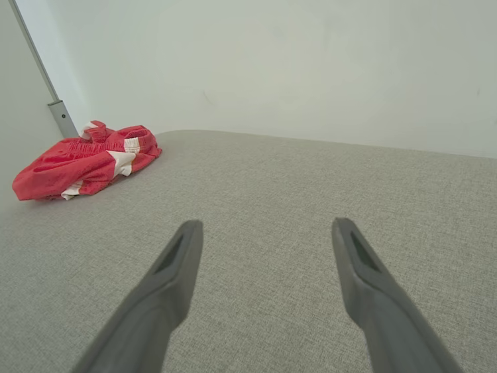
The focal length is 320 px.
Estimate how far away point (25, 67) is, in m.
0.868
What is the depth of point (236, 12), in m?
0.601
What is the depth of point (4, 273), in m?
0.307
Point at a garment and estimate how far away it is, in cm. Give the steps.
Location: (83, 162)
Opposite edges: (17, 197), (148, 129)
Size in the image = √((148 − 17)² + (197 − 129)²) = 148 px
True size ≈ 18.9 cm
Distance from the camera = focal length × true size / size in the image = 320 × 18.9 / 148 = 40.9 cm
